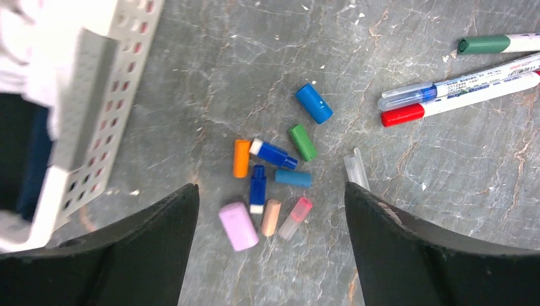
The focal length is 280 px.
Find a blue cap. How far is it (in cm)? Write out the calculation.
Pixel: (308, 97)
Edges: (301, 88), (326, 119)
Apparent span = √((326 - 301)² + (119 - 88)²) = 40 px
True span ≈ 3.1 cm
Distance = focal length · true span / apparent span = 280 · 3.1 / 40 = 21.7 cm
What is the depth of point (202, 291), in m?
0.27
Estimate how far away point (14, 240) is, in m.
0.17
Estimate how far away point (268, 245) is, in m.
0.26
